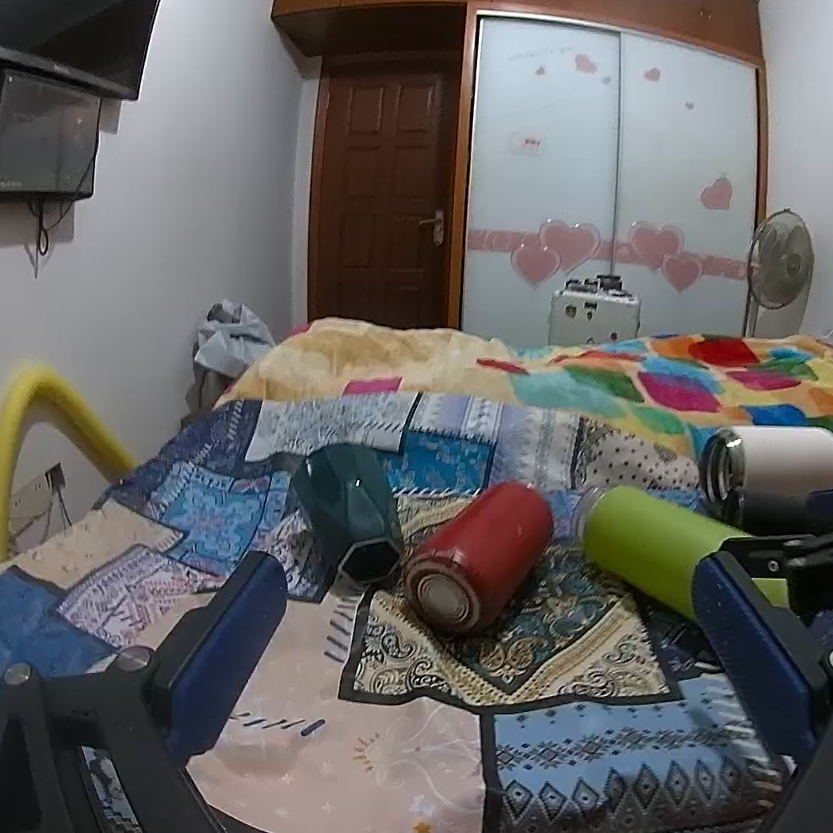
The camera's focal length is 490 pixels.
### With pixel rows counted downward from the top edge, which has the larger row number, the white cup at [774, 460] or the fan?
the white cup

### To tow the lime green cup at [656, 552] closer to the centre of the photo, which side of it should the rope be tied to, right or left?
left

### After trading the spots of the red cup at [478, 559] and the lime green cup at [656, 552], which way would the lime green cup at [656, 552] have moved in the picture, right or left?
left

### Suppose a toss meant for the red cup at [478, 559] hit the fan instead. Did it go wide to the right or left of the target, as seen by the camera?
right

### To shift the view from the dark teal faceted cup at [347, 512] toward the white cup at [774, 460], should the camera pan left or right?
right

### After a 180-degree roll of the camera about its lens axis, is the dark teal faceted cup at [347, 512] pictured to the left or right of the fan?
right

